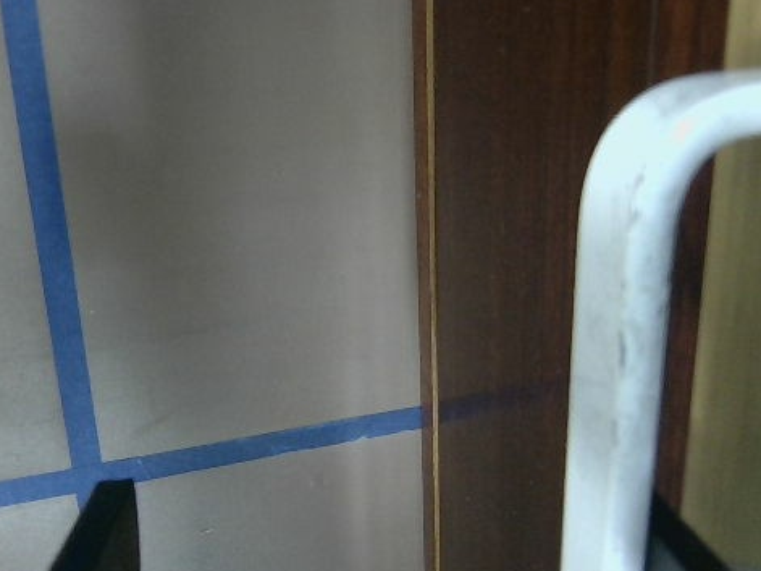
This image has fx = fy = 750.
Question: How far off is the white handle at pixel (x=650, y=151) from the fingertips in each gripper direction?
a. 0.035 m to the left, then 0.073 m down, then 0.050 m back b. 0.035 m to the right, then 0.073 m up, then 0.050 m back c. 0.035 m to the left, then 0.073 m up, then 0.050 m back d. 0.035 m to the right, then 0.073 m down, then 0.050 m back
Answer: b. 0.035 m to the right, then 0.073 m up, then 0.050 m back

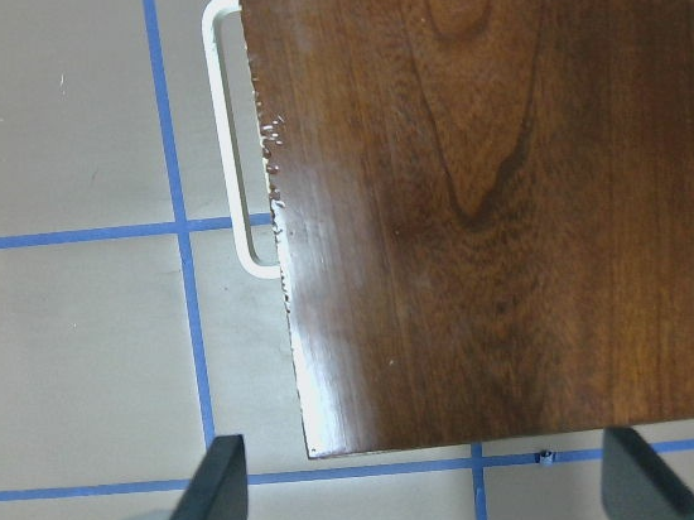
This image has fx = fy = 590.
Question: How far off is the white handle at pixel (x=226, y=4) from the fingertips in each gripper direction?
a. 0.098 m to the right, then 0.168 m up, then 0.193 m forward b. 0.098 m to the right, then 0.168 m down, then 0.193 m forward c. 0.098 m to the left, then 0.168 m down, then 0.193 m forward d. 0.098 m to the left, then 0.168 m up, then 0.193 m forward
Answer: d. 0.098 m to the left, then 0.168 m up, then 0.193 m forward

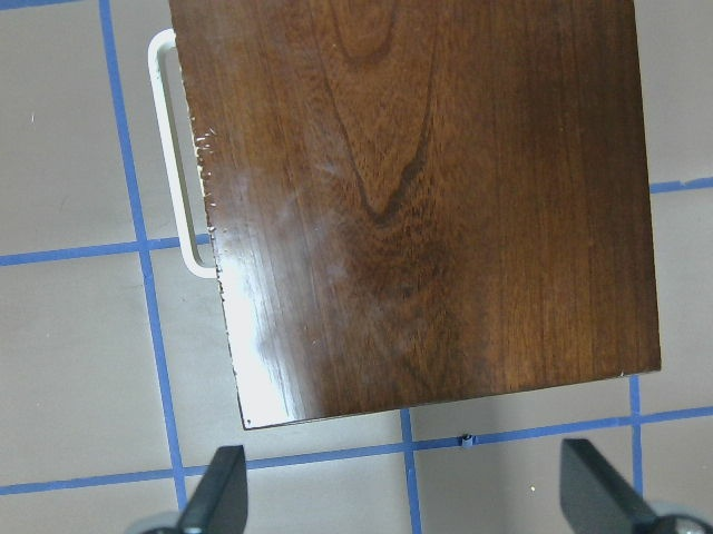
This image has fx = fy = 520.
Question: How far off is the white handle at pixel (x=164, y=41) from the fingertips in each gripper direction?
a. 0.142 m to the left, then 0.185 m down, then 0.199 m forward b. 0.142 m to the left, then 0.185 m up, then 0.199 m forward c. 0.142 m to the right, then 0.185 m down, then 0.199 m forward d. 0.142 m to the right, then 0.185 m up, then 0.199 m forward
Answer: b. 0.142 m to the left, then 0.185 m up, then 0.199 m forward

